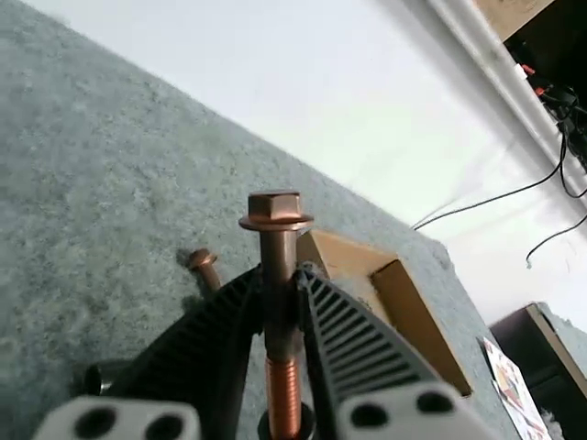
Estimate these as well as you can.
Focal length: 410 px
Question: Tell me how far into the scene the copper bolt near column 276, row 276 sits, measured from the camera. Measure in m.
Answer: About 0.111 meters.

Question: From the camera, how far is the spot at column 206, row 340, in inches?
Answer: About 3.8 inches.

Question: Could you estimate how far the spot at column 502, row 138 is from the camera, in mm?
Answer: About 615 millimeters.

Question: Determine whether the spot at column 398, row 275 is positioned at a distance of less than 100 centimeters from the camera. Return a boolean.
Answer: True

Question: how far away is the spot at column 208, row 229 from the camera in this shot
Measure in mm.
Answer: About 318 millimeters.

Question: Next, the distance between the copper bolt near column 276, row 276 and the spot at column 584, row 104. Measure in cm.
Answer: About 75.6 centimeters.

